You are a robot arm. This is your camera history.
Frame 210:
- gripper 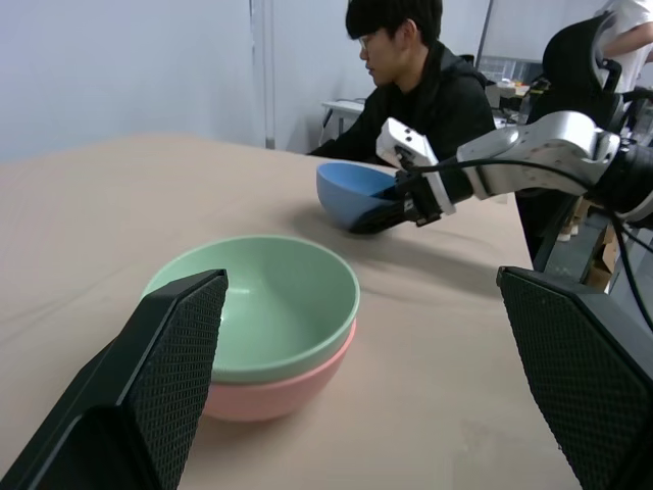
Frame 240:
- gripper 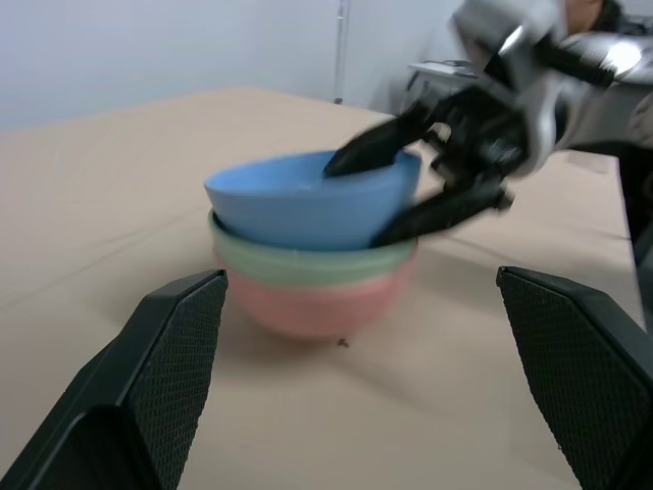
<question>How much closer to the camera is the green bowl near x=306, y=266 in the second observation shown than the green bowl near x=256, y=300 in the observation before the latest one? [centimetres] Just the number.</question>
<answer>11.6</answer>
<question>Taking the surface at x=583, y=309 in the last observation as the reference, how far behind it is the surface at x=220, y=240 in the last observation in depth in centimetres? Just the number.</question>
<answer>14.9</answer>
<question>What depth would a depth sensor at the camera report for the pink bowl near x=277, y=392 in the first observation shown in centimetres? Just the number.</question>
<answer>20.6</answer>
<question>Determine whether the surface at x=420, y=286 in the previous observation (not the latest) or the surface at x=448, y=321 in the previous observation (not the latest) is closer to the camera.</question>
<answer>surface at x=448, y=321 in the previous observation (not the latest)</answer>
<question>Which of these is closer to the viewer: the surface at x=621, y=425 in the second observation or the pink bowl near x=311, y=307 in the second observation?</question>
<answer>surface at x=621, y=425 in the second observation</answer>
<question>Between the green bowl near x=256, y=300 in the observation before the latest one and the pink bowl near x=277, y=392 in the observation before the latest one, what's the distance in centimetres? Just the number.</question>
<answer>11.7</answer>
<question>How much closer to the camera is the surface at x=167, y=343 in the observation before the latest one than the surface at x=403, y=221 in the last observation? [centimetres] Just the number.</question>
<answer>13.7</answer>
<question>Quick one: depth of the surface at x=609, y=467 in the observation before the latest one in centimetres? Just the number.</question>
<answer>6.4</answer>
